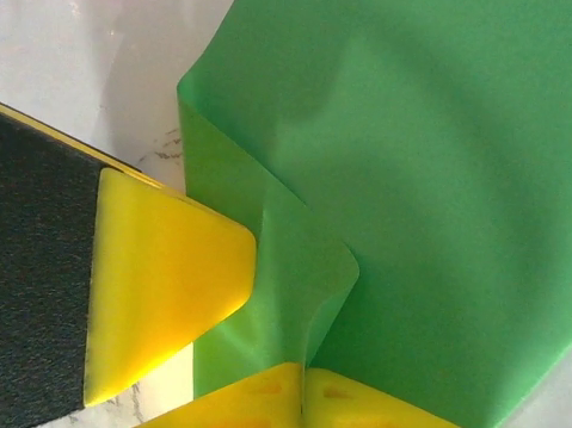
Input: Tell me if the paper at (456, 135) is beyond 6 inches from the camera. Return a boolean.
Output: false
Input: distance from camera to the spot at pixel (166, 373)? Round it. Reply in plain English.
Output: Looking through the camera, the spot at pixel (166, 373) is about 5 inches away.
Input: Give an estimate of the distance between the spot at pixel (37, 236) and the paper at (456, 135). Round it. Reply in plain English.
Output: The spot at pixel (37, 236) and the paper at (456, 135) are 3 inches apart.
Input: From this vantage point, how far off is the spot at pixel (503, 364)? Round it. Reply in plain English.
Output: The spot at pixel (503, 364) appears at a camera distance of 3 inches.
Input: How far would I have to move to get from the spot at pixel (68, 146) to the spot at pixel (166, 373) in a straight line? Round it. Reply in plain English.
Output: Taking depth into account, the spot at pixel (68, 146) and the spot at pixel (166, 373) are 3 inches apart.
